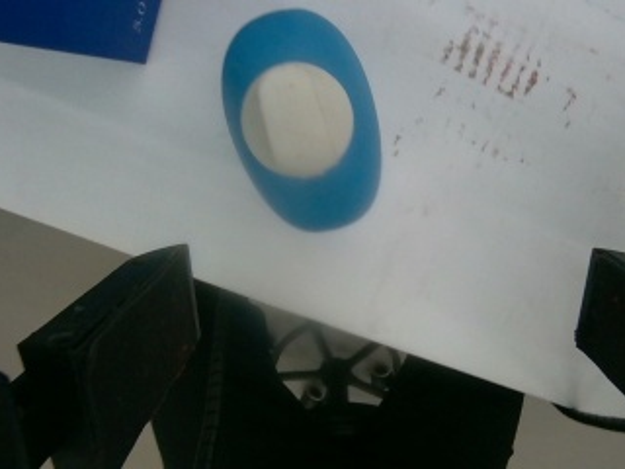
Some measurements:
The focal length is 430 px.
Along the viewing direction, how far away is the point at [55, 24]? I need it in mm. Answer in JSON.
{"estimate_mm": 186}
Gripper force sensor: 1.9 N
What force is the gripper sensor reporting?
1.9 N.
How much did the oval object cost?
Can't tell from the photo.
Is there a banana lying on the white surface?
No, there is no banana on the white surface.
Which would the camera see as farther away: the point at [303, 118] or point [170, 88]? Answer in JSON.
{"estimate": "point [170, 88]"}
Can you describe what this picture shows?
A blue oval object with a pale round center sits on a marked white surface, with dark gripper fingers at the sides, part of a dark blue item in a corner, and a wheeled chair base below.
